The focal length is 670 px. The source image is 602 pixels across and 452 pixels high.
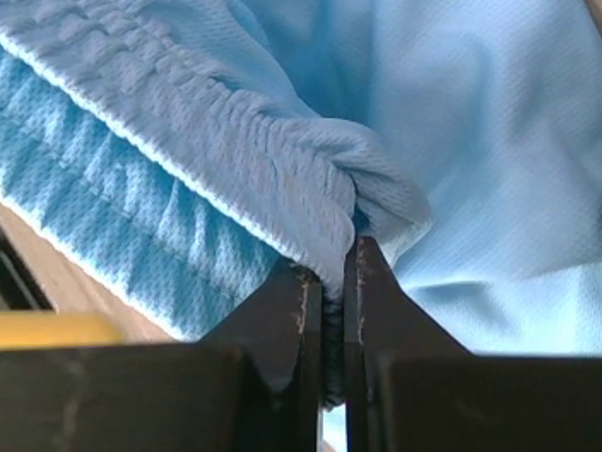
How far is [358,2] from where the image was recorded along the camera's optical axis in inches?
9.22

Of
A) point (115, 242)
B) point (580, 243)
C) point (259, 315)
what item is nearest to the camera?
point (259, 315)

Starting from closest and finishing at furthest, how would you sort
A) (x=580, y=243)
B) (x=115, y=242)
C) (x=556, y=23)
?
(x=115, y=242), (x=556, y=23), (x=580, y=243)

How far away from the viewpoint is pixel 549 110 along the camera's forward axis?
21.9 centimetres

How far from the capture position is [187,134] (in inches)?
5.60

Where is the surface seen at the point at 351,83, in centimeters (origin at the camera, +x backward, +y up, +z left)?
(-24.3, 5.3, -1.9)

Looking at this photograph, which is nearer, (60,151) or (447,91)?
(60,151)

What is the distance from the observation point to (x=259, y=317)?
0.10 meters

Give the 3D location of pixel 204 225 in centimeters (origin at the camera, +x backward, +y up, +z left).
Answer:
(-14.6, 0.0, 2.0)

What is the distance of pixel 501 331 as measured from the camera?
0.25m

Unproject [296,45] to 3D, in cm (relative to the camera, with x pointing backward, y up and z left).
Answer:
(-24.3, 6.6, 0.2)

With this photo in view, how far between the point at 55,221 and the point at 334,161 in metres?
0.06

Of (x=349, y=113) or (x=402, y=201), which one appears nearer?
(x=402, y=201)

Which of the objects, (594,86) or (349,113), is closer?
(594,86)

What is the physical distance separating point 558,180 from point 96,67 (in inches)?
6.10

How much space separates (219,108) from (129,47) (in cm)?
2.5

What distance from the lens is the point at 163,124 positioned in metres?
0.14

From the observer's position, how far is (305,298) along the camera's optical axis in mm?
104

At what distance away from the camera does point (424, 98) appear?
0.23 metres

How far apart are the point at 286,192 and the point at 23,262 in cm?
26.1

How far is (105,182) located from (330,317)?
0.208 ft

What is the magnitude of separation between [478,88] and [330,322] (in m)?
0.14

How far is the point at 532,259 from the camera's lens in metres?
0.24
